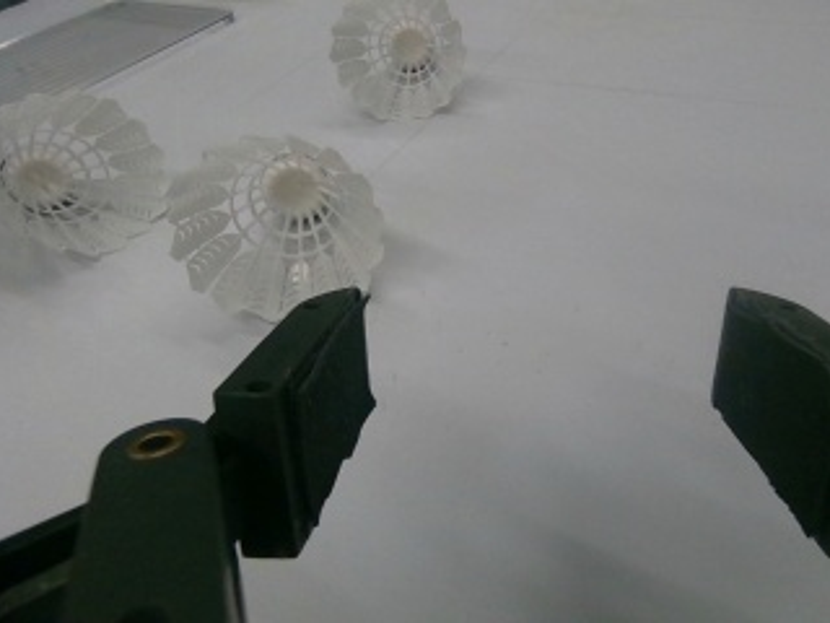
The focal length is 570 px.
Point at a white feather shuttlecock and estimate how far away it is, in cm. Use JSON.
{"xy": [76, 177], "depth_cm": 22.1}
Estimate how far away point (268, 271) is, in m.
0.19
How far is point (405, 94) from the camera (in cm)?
28.4
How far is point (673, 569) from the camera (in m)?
0.12
